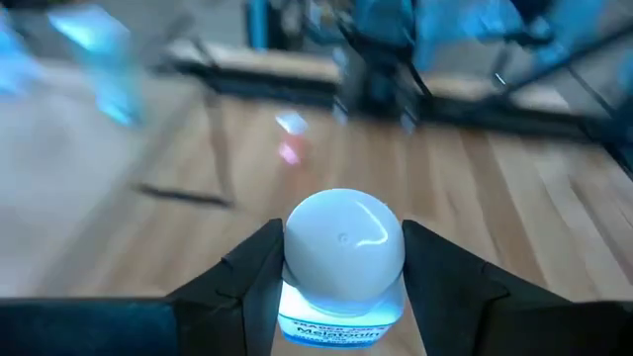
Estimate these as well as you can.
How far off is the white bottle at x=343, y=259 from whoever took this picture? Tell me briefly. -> It's roughly 0.097 m from the lens.
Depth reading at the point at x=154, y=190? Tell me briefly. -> The camera is 0.371 m from the point at x=154, y=190.
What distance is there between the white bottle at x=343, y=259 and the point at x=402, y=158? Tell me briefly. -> About 0.367 m apart.
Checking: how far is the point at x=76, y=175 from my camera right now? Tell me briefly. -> Estimated at 0.380 m.
